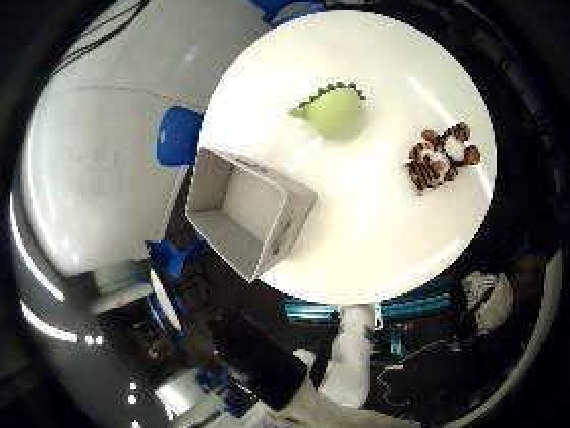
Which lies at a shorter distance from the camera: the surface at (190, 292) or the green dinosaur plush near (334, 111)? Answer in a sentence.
Of the two, the surface at (190, 292) and the green dinosaur plush near (334, 111), the one nearest the camera is the green dinosaur plush near (334, 111).
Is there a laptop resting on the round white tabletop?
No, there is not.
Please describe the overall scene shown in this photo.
A wide-angle view looks down on a round white table holding a light green item with a spiky dark green ridge, an orange and black striped plush toy, and an open grey box. Blue chairs and a large pale surface appear to the left, while the surroundings are mostly dark.
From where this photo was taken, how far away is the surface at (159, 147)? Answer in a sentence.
Looking through the camera, the surface at (159, 147) is about 85.5 cm away.
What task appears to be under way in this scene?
It appears that the toys on the table are to be placed into the open box.
